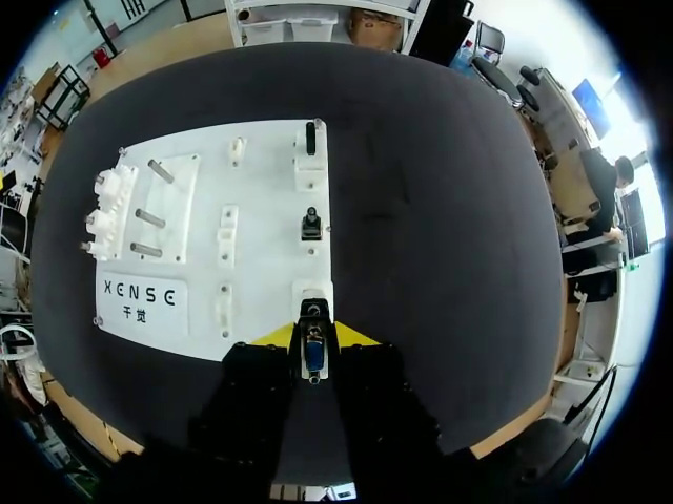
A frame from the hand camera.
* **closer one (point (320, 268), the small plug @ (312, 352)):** the small plug @ (312, 352)
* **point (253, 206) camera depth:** 20.0 centimeters
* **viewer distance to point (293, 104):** 23.5 centimeters
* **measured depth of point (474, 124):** 26.2 centimeters
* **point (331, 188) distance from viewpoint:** 21.7 centimeters
